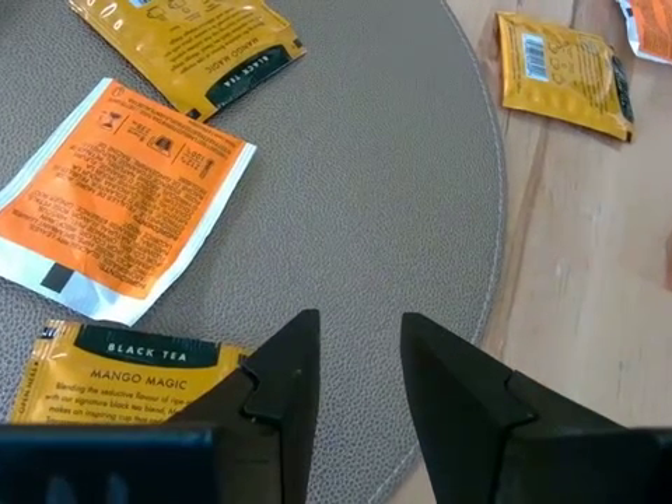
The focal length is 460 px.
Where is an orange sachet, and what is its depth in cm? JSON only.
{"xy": [108, 196], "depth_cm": 14.0}
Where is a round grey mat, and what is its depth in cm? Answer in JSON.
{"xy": [339, 167], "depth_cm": 18.0}
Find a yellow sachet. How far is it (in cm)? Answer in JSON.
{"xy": [108, 371], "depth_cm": 12.4}
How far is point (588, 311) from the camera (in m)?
0.18
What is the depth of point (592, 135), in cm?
21.8
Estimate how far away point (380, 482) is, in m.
0.14
